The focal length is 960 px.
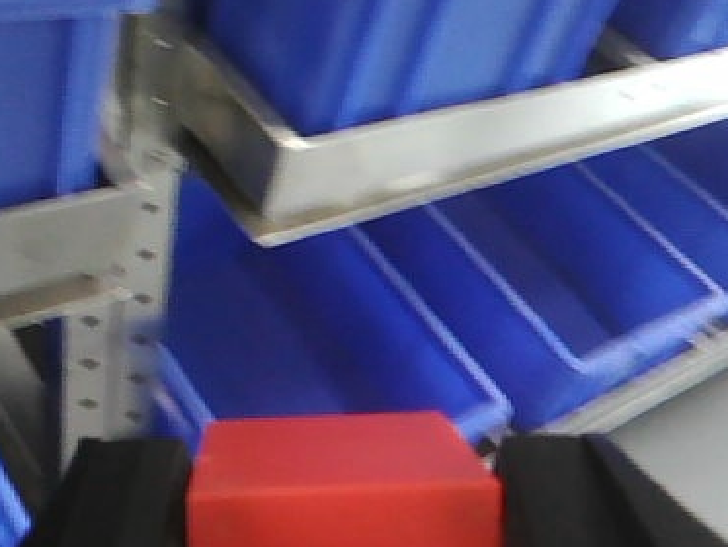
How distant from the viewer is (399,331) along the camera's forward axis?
1213 mm

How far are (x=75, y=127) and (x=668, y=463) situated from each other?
4.331ft

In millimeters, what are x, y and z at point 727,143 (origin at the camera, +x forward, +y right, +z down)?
(1841, 686, -247)

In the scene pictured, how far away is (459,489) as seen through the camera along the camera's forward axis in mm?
103

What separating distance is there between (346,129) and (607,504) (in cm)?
69.5

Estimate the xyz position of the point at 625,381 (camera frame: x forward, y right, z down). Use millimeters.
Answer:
(1444, 386, 160)

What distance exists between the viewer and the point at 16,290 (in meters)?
0.65

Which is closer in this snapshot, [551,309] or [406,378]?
[406,378]

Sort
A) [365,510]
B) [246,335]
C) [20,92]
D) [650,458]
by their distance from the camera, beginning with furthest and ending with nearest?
[650,458], [246,335], [20,92], [365,510]

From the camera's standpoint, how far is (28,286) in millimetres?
657

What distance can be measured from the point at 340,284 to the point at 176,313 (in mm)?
225

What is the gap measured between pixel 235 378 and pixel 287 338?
107 mm

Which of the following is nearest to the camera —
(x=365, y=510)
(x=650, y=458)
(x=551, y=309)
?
(x=365, y=510)

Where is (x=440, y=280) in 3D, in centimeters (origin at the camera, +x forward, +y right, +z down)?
(135.0, 10.6, 1.0)

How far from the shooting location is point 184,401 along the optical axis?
1012 millimetres

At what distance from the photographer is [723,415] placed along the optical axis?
177.9cm

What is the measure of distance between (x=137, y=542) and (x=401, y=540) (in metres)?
0.03

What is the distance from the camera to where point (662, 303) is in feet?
4.71

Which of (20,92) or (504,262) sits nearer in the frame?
(20,92)

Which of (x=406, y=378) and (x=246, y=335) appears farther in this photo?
(x=246, y=335)

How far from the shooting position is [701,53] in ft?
3.45

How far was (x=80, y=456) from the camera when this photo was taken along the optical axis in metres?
0.11

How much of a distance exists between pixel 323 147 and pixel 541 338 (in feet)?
1.88
